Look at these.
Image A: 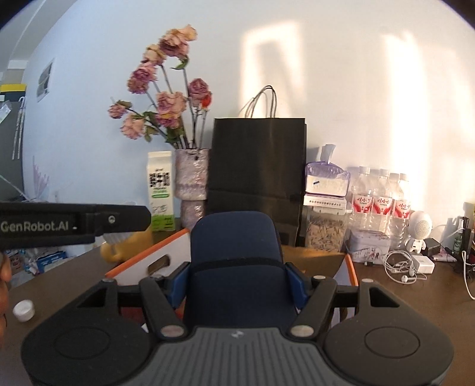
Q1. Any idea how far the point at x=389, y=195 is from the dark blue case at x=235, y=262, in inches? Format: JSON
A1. {"result_in": 22.7}

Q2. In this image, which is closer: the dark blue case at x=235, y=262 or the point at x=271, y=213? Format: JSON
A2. {"result": "dark blue case at x=235, y=262"}

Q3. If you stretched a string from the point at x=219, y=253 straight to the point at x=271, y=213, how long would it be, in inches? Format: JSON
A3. {"result_in": 17.3}

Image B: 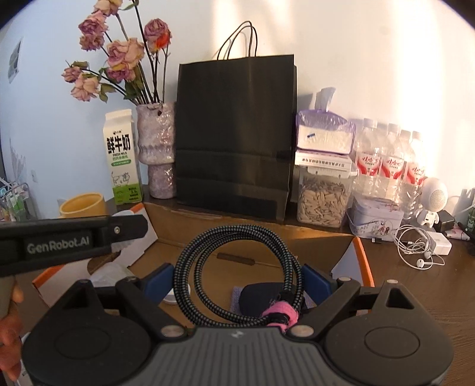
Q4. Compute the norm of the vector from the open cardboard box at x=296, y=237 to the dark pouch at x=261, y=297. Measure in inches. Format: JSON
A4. {"result_in": 3.9}

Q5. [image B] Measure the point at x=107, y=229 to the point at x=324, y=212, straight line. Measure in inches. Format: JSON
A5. {"result_in": 15.4}

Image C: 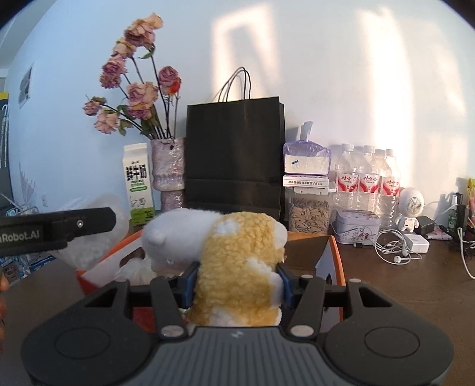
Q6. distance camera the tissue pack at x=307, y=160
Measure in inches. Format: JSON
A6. {"result_in": 17.6}

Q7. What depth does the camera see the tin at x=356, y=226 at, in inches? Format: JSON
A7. {"result_in": 17.7}

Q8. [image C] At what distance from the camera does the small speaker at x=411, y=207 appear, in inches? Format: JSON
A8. {"result_in": 17.7}

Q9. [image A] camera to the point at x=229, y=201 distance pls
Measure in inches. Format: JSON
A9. {"result_in": 23.5}

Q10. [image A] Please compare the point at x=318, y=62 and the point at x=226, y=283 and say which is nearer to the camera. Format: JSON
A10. {"result": "point at x=226, y=283"}

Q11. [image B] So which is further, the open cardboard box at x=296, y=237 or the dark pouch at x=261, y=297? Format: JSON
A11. {"result": "open cardboard box"}

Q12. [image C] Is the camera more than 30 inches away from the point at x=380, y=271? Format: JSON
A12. {"result": false}

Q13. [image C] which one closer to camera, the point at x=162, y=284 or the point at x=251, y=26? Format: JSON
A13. {"result": "point at x=162, y=284"}

